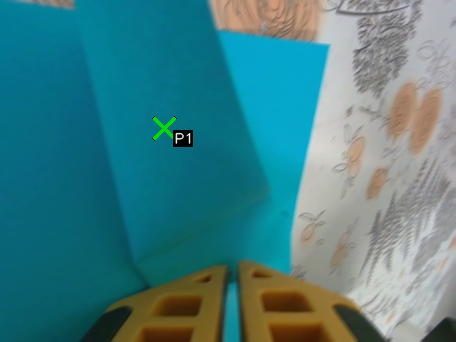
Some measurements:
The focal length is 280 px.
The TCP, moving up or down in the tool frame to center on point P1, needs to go 5 cm up.
